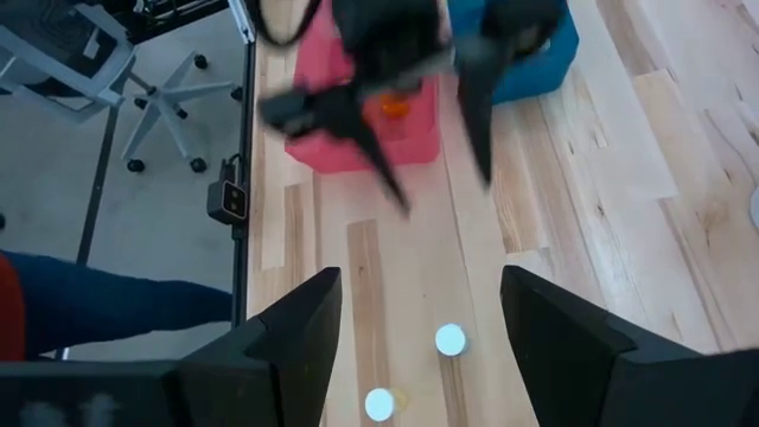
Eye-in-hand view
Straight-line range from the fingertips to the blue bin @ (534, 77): 40 centimetres.
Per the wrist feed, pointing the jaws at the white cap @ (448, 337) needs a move down.
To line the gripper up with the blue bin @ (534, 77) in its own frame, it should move 16 centimetres to the right and 5 centimetres up.
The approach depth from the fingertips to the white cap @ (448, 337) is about 19 centimetres.
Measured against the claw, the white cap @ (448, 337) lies right.
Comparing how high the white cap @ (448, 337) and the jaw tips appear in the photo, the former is lower.
